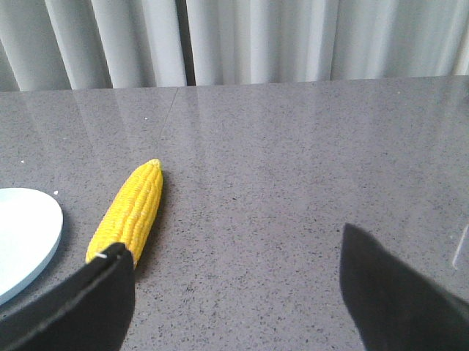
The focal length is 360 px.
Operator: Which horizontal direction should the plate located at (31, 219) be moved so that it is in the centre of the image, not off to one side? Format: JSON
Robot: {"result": "right"}
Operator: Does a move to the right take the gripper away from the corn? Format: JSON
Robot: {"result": true}
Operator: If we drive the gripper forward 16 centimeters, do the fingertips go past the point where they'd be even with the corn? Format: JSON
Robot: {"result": false}
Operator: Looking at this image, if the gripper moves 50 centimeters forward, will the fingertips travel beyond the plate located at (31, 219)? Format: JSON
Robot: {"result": true}
